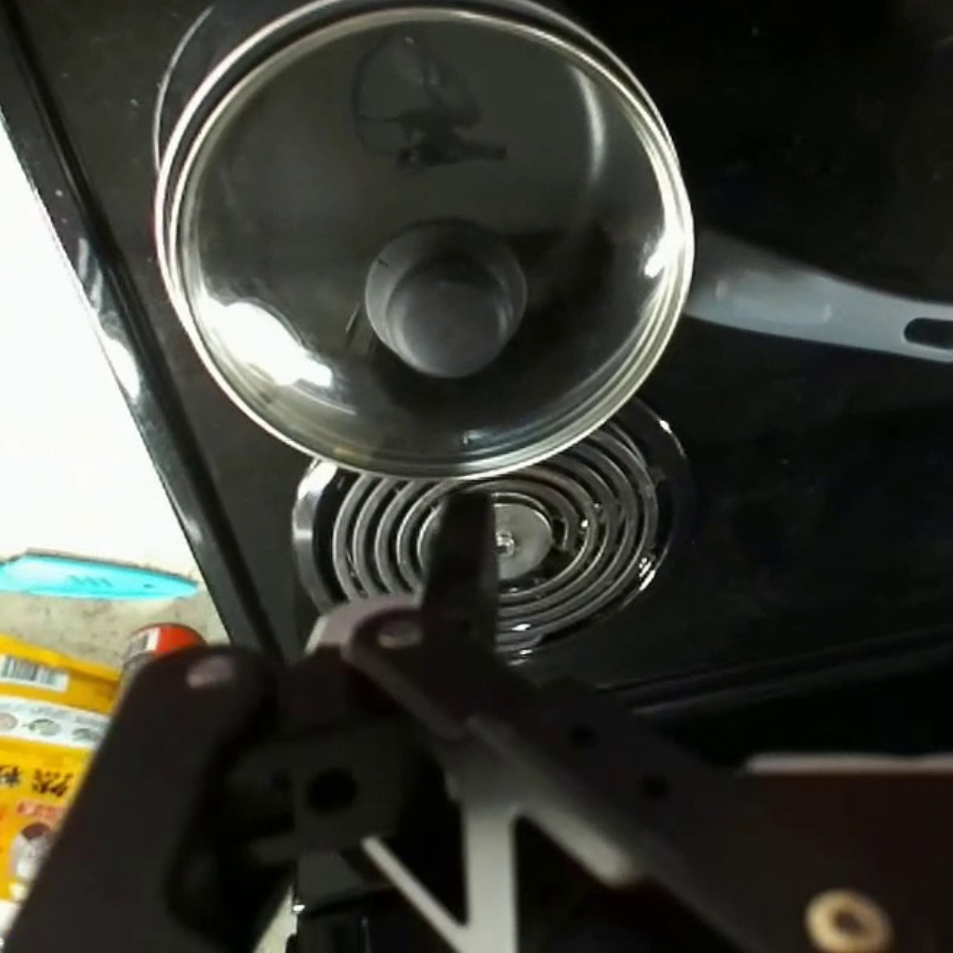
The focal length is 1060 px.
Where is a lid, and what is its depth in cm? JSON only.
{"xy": [427, 237], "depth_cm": 36.7}
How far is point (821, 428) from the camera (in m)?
0.626
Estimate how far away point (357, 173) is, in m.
0.458
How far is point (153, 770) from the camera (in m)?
0.093
